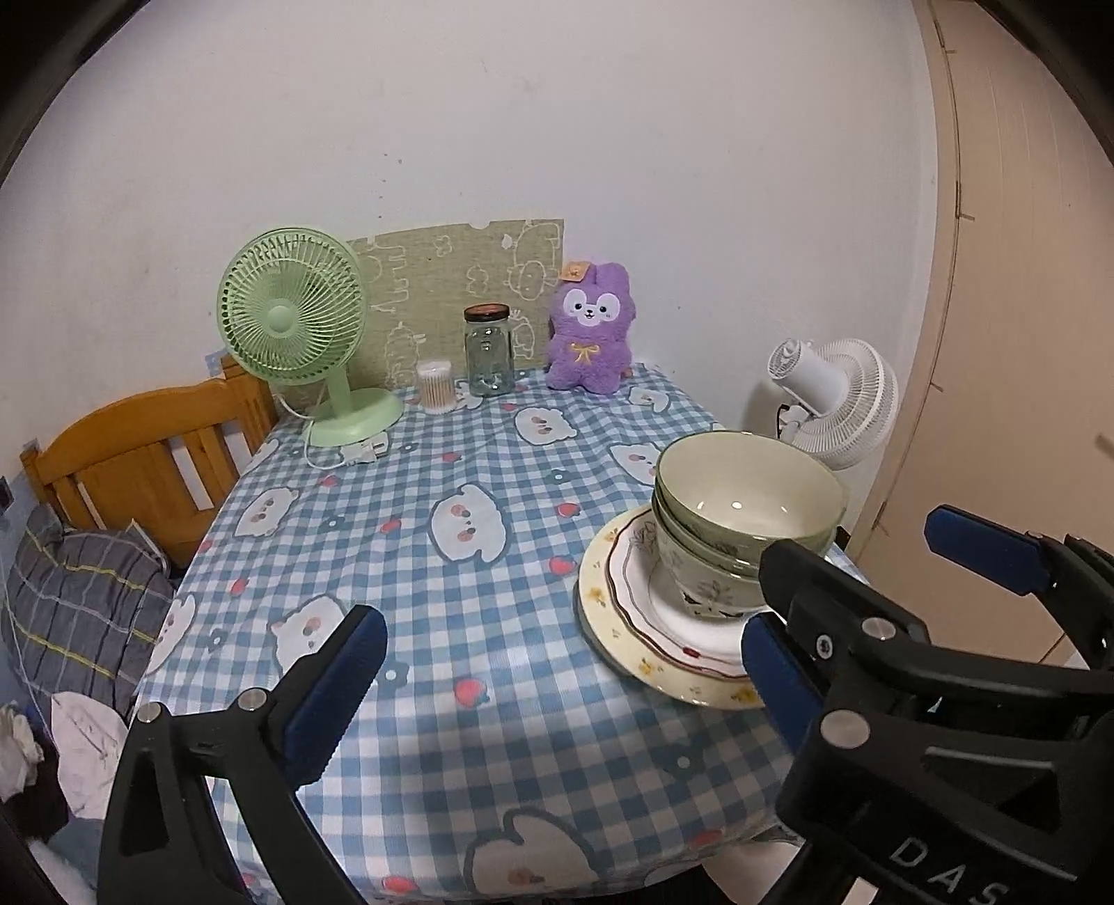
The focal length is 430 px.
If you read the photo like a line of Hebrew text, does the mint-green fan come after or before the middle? after
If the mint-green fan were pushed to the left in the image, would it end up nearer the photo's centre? no
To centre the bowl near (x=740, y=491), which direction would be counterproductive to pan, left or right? left
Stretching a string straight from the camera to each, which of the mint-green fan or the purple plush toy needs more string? the purple plush toy
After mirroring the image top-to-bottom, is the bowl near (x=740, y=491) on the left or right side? right
